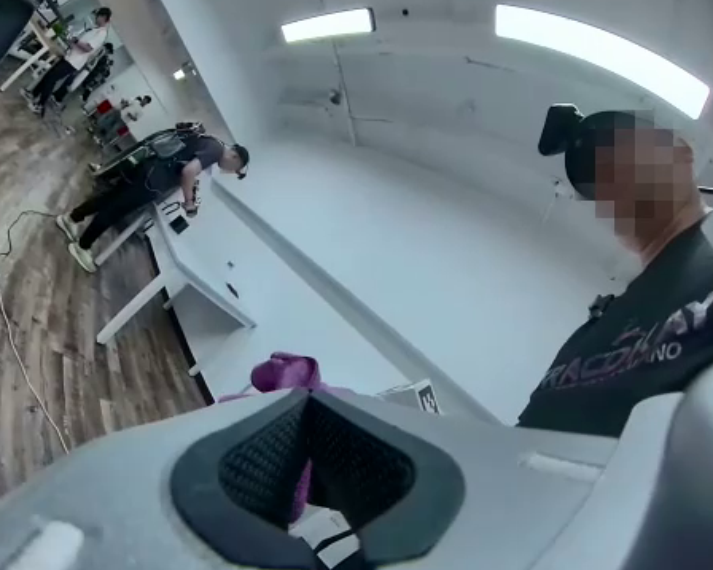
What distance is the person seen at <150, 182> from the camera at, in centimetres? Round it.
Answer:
129 cm from the camera.
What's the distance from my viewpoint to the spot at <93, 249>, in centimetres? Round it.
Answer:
Estimated at 133 cm.
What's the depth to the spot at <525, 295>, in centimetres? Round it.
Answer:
Approximately 163 cm.
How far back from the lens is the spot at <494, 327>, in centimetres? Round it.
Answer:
Around 156 cm.
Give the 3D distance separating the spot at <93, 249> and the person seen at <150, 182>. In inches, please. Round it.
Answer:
About 36 in.
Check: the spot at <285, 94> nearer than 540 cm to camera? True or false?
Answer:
true
